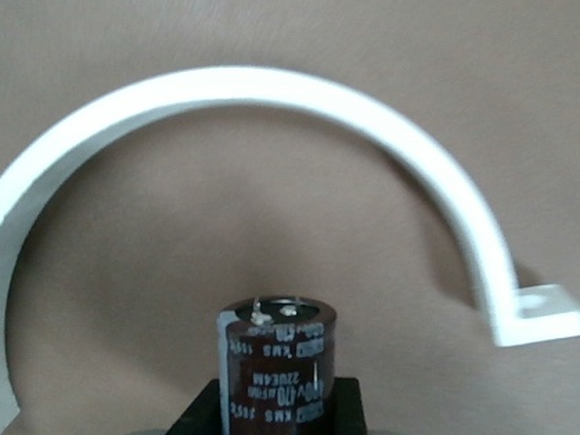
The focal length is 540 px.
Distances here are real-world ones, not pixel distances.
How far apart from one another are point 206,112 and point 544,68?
0.104 m

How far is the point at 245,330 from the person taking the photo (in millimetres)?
126

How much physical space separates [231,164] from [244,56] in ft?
0.105

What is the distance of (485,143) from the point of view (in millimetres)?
165

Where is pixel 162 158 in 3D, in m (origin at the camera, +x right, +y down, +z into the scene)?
(-0.038, -0.018, 0.163)

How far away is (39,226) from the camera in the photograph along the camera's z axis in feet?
0.543

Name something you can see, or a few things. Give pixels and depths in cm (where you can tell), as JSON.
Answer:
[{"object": "dark brown electrolytic capacitor", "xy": [278, 391], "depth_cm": 12.5}, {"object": "white half-ring clamp", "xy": [241, 96]}]

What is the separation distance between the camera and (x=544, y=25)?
0.525ft

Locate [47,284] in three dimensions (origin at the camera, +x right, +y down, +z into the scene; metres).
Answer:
(-0.075, 0.021, 0.168)

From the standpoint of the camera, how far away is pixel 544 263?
17.1cm

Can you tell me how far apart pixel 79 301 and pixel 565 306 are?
5.76 inches

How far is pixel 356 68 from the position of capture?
0.160 meters

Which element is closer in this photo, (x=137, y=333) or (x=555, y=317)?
(x=555, y=317)

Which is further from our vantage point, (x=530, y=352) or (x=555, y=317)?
(x=530, y=352)

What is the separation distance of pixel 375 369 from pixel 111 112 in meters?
0.112

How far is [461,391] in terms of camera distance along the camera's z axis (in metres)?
0.176

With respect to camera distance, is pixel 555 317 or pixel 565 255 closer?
pixel 555 317

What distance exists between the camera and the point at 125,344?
0.561 ft
